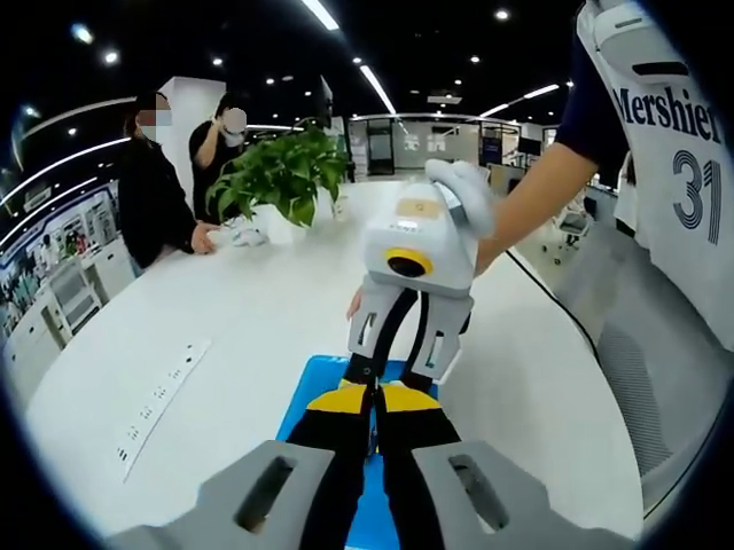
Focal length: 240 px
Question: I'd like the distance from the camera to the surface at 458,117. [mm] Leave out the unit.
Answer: 4698

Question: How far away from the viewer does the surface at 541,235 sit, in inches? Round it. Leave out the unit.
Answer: 103

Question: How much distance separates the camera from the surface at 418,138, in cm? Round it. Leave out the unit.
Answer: 512

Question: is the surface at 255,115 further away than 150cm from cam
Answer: Yep.

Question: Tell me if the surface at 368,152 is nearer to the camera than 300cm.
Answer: Nope.

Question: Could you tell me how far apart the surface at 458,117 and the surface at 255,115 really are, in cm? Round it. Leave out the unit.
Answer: 465

